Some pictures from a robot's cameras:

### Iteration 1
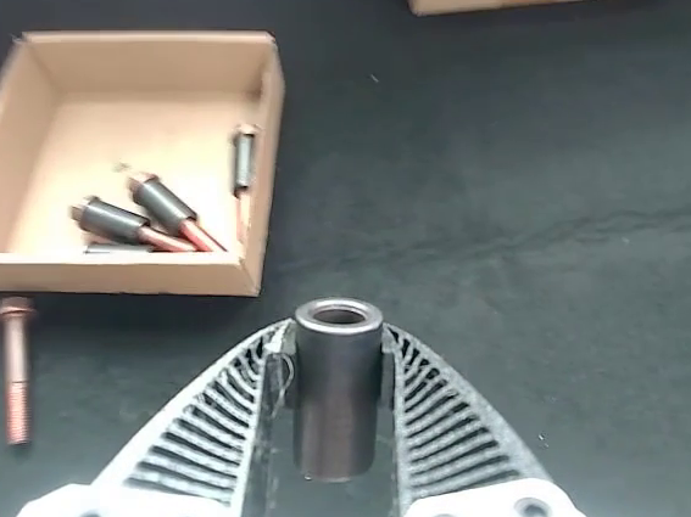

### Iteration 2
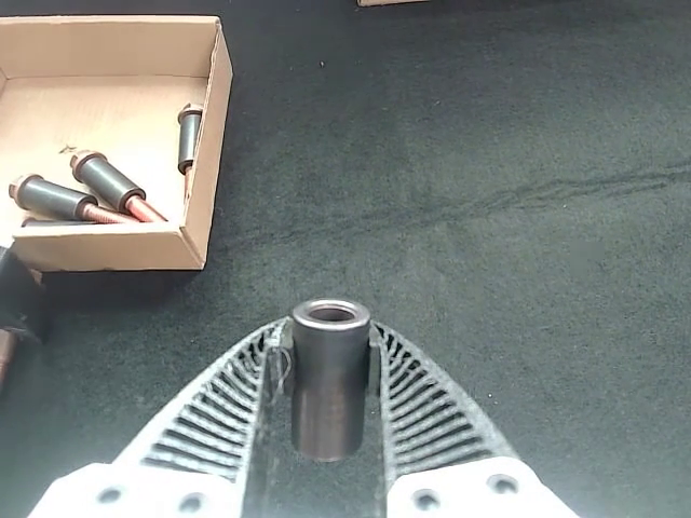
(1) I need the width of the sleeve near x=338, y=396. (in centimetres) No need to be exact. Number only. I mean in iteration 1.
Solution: 2
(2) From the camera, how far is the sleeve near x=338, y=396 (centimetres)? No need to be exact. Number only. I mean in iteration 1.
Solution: 12
